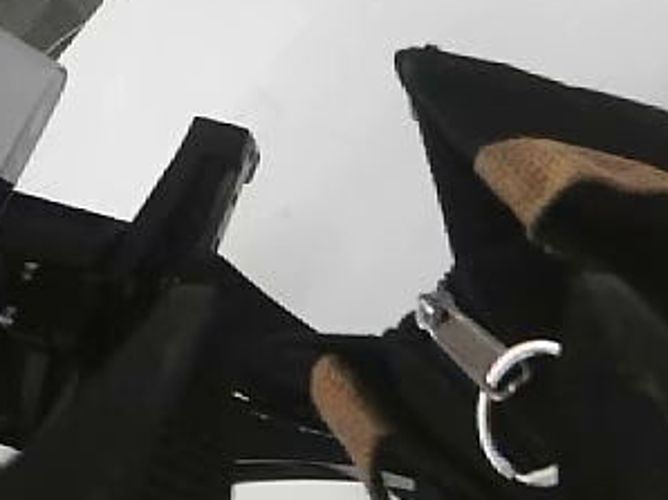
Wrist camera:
Question: Quick one: depth of pixel 404,198 in centimetres?
Answer: approximately 50.2 centimetres

Question: In this picture, how far from the camera is pixel 171,19 in centimetres?
Answer: approximately 70.6 centimetres

Question: For this image, is the camera closer to pixel 644,236 or not, when compared with pixel 310,124? (yes/no)
Answer: yes

Question: In this picture, how far from the camera is pixel 503,119 in centimetres?
Answer: approximately 24.0 centimetres

